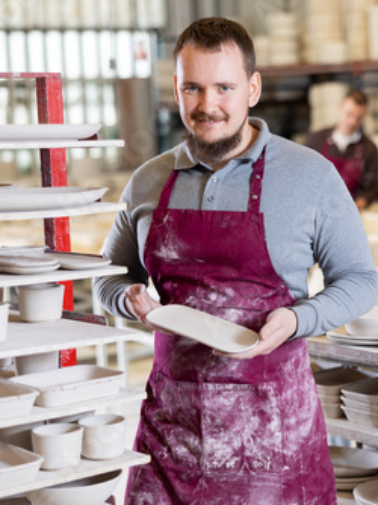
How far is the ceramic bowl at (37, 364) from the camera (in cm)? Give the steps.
Opposite edges: (15, 366), (59, 359)
True size ~ 9.7 cm
Size in pixels = sqrt((59 - 15)**2 + (366 - 359)**2) = 45 px
Focal length ~ 1000 px
Depth = focal length * true size / size in pixels = 1000 * 9.7 / 45 = 215.6 cm
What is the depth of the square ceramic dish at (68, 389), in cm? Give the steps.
Opposite edges: (11, 379), (125, 375)
True size ~ 23.3 cm
Size in pixels = sqrt((125 - 11)**2 + (379 - 375)**2) = 114 px
Depth = focal length * true size / size in pixels = 1000 * 23.3 / 114 = 204.4 cm
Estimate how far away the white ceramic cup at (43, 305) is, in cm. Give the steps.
Opposite edges: (18, 302), (63, 302)
True size ~ 10.1 cm
Size in pixels = 63 - 18 = 45 px
Depth = focal length * true size / size in pixels = 1000 * 10.1 / 45 = 224.4 cm
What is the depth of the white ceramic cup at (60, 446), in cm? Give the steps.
Opposite edges: (32, 446), (81, 446)
True size ~ 9.7 cm
Size in pixels = 81 - 32 = 49 px
Depth = focal length * true size / size in pixels = 1000 * 9.7 / 49 = 198.0 cm
